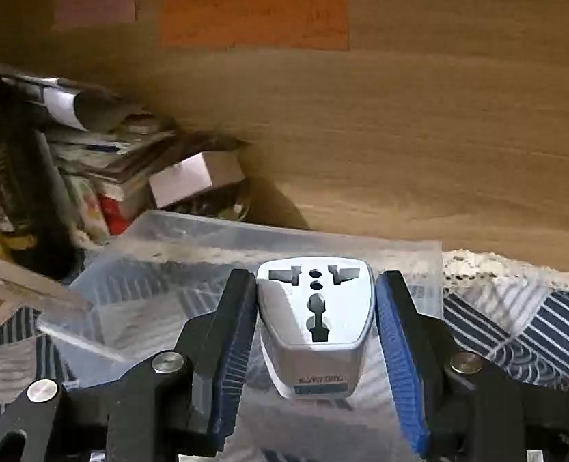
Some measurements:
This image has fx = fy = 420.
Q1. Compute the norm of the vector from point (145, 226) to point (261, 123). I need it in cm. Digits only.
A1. 15.8

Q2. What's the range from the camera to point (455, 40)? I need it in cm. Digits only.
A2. 30.9

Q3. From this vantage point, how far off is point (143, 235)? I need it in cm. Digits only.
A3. 36.4

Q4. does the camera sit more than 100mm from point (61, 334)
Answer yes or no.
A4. Yes.

